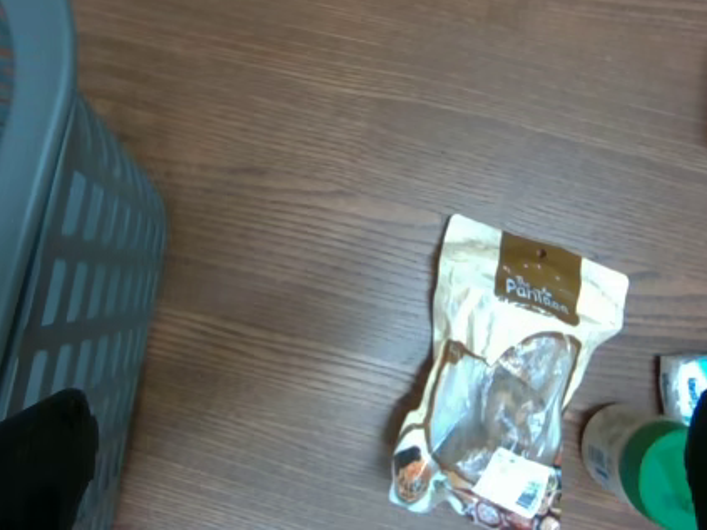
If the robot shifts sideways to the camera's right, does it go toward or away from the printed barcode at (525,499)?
toward

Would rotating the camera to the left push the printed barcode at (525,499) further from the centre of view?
yes

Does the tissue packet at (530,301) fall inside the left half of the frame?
no

